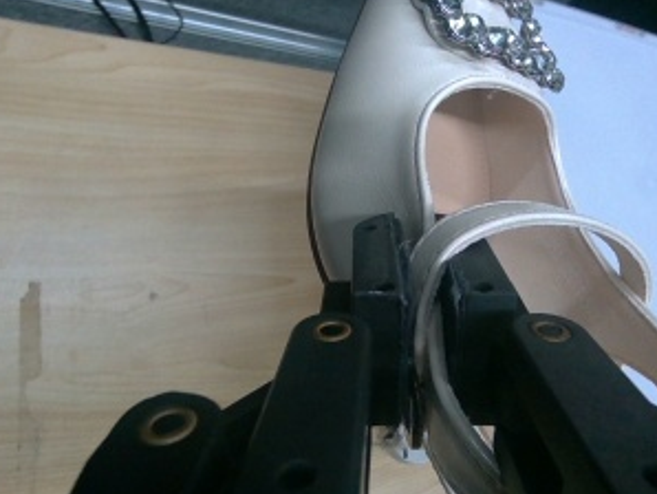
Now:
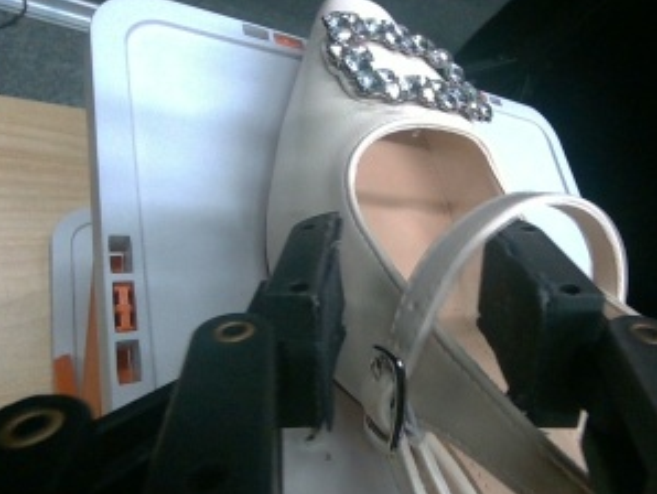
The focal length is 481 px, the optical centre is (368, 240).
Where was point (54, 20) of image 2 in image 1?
[200, 33]
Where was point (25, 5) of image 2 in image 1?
[181, 22]
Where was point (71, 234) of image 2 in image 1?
hidden
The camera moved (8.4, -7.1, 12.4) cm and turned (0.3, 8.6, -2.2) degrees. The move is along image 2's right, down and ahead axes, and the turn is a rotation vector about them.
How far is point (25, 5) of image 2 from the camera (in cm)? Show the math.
Match in image 1: (181, 22)
Lens distortion: small
Corrected for the turn = (181, 22) rotated by (-0.3, -8.6, 2.2) degrees = (102, 0)
Shift in x = 102 - 25 = 77 px
Pixels from centre = 102 - 368 = -266 px
Depth = (focal length * move right - pixels from centre * move ahead) / shift = (481 * 8.4 - (-266) * 12.4) / 77 = (4040.4 - (-3298.4)) / 77 = 7338.8 / 77 = 95.3 cm
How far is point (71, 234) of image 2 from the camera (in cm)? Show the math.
Match in image 1: hidden, so can't triangulate
Depth: about 26.6 cm
